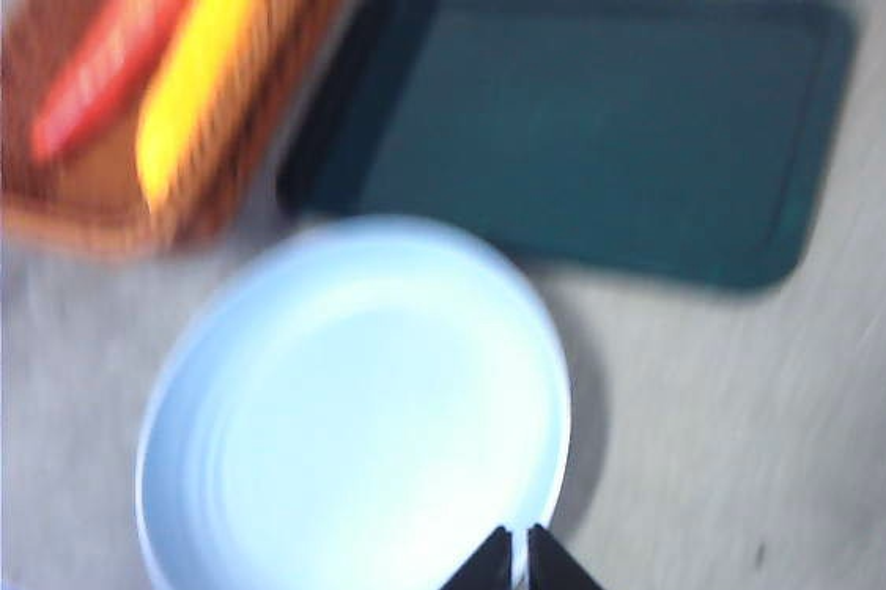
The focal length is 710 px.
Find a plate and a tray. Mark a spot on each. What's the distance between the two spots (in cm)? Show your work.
Plate: pixel (354, 449), depth ≈ 31.7 cm
Tray: pixel (598, 142), depth ≈ 33.2 cm
Gap across the image ≈ 18.0 cm
Depth gap = 33.2 − 31.7 = 1.5 cm
Total distance = √(gap across the image² + depth gap²) = √(18.0² + 1.5²) = 18.1 cm
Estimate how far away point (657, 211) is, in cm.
31.3
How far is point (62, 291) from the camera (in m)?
0.399
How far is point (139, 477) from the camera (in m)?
0.315
